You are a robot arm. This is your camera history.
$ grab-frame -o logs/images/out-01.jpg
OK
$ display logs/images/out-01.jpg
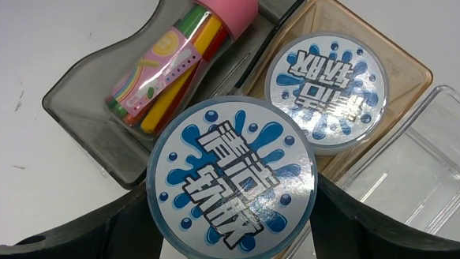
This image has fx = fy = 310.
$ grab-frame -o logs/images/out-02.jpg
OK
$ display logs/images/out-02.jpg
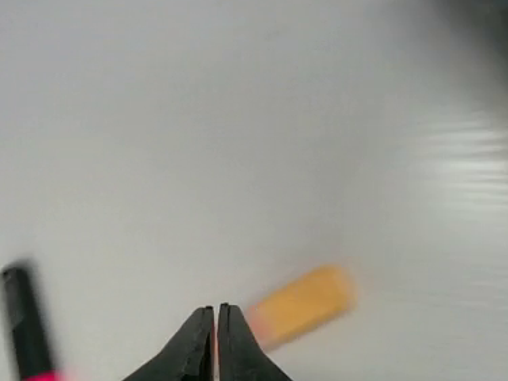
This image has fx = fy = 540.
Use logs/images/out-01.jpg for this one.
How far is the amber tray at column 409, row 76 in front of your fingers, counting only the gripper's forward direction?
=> approx. 52 millimeters
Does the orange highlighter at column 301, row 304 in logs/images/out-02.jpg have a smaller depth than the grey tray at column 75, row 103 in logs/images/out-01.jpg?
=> no
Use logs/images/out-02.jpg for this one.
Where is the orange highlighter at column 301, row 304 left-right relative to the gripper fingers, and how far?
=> right 36 millimeters
